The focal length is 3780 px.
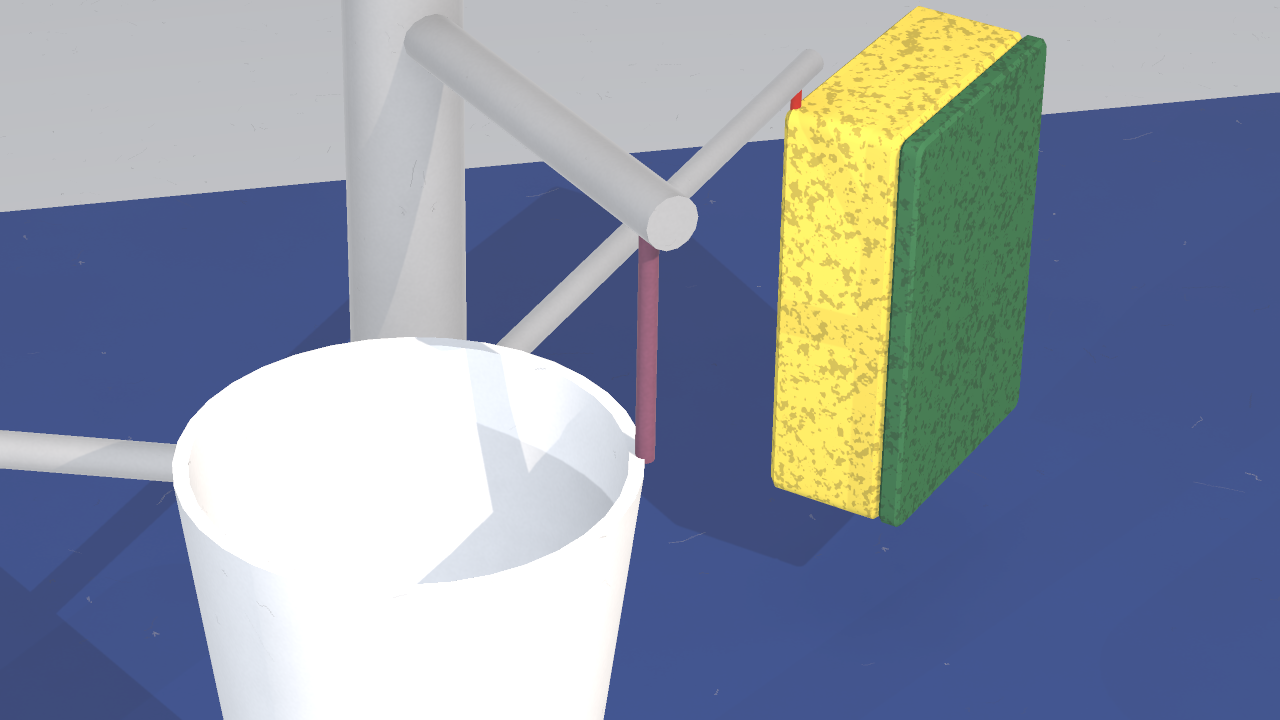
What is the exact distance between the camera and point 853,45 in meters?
2.868

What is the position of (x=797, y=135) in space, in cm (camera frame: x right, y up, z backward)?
(3.9, 5.6, -94.5)

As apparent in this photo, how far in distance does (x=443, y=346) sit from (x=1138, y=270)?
476mm

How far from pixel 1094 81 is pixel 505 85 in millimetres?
2140

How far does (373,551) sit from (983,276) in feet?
0.901

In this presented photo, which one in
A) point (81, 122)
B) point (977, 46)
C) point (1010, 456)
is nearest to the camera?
point (977, 46)

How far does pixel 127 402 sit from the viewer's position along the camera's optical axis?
1.105 m

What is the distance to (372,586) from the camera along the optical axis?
0.675 meters

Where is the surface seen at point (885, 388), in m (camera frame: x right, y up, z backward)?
(0.063, -0.007, -0.969)

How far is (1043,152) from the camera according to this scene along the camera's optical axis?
4.086ft

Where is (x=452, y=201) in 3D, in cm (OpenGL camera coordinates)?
(-3.8, 3.2, -77.3)

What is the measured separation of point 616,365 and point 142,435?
0.143 meters

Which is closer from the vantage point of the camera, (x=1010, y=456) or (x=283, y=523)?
(x=283, y=523)

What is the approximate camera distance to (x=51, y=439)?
80.9 centimetres

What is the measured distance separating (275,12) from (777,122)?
41.7 centimetres

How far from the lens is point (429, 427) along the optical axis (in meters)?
0.754

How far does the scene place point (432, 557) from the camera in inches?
30.15

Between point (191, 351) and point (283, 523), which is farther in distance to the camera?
point (191, 351)

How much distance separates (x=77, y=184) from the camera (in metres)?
2.663

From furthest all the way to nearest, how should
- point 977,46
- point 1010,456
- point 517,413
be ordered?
1. point 1010,456
2. point 977,46
3. point 517,413

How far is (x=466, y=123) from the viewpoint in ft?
9.023

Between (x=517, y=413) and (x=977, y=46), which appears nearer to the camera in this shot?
(x=517, y=413)

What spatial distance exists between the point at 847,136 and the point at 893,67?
0.036m
